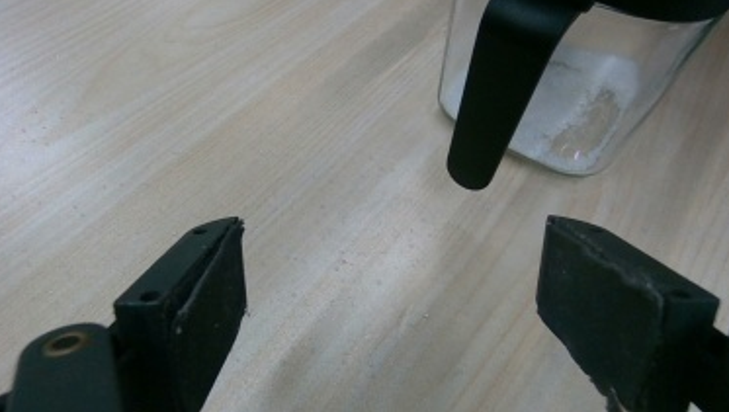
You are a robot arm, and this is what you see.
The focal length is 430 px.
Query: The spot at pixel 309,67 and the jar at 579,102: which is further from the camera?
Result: The spot at pixel 309,67.
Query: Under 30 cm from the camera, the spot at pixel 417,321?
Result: Yes.
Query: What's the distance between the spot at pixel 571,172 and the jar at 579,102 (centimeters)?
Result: Roughly 3 cm.
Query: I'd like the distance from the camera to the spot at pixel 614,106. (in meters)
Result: Roughly 0.13 m.
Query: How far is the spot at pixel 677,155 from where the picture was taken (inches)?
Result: Roughly 7 in.
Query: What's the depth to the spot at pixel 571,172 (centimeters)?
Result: Roughly 16 cm.
